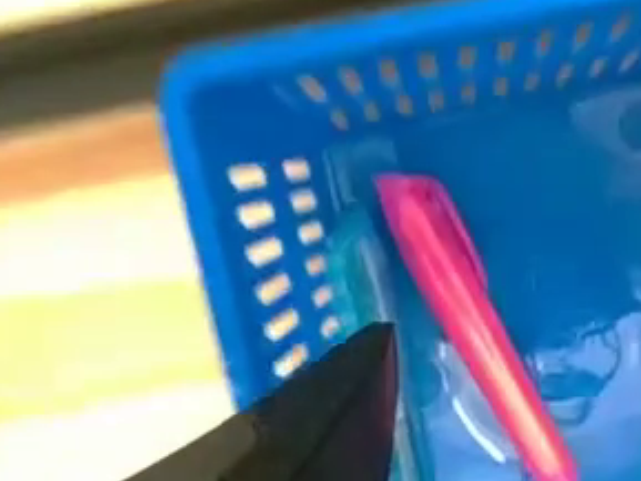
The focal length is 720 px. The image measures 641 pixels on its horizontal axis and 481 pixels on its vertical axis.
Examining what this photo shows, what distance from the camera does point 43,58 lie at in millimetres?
177

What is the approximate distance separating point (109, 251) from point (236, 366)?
0.074m

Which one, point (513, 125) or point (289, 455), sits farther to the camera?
point (513, 125)

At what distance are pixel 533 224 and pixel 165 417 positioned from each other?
102 millimetres

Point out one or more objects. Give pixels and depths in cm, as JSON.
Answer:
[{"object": "pink marker", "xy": [475, 335], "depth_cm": 16.1}]

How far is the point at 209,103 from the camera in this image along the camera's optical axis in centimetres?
12.2

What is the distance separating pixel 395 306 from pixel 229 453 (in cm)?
10.7

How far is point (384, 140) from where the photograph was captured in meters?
0.168

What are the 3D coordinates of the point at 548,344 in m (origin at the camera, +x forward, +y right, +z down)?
(0.168, 0.055, 0.025)

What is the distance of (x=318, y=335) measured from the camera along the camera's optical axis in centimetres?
15.3

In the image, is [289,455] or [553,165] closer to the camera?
[289,455]

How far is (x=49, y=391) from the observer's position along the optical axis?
193 millimetres

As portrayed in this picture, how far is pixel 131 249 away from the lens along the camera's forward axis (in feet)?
0.607

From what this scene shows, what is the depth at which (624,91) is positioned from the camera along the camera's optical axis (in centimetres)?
15.6

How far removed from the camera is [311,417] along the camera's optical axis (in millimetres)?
75

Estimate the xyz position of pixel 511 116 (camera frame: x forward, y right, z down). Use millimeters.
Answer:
(162, 44, -29)

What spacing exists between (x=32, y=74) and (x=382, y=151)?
0.080 m
